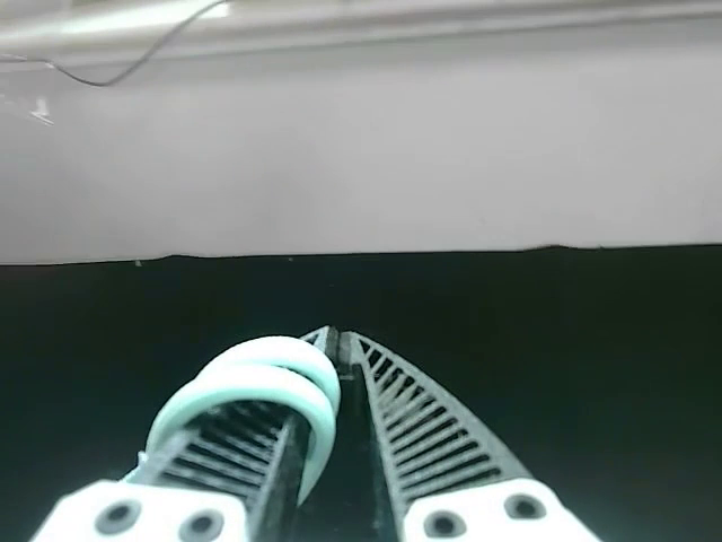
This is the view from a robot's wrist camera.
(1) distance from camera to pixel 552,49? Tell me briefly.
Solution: The camera is separated from pixel 552,49 by 31.0 centimeters.
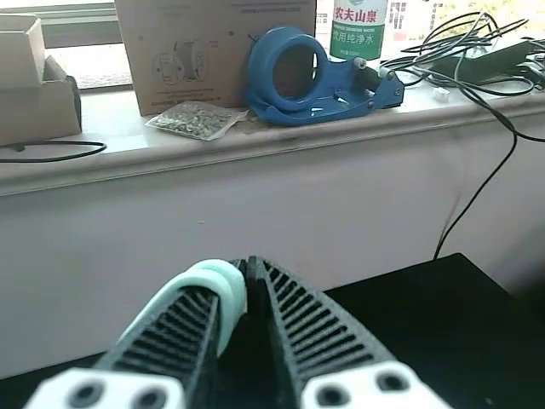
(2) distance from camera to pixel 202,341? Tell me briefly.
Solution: The camera is separated from pixel 202,341 by 9.5 centimeters.
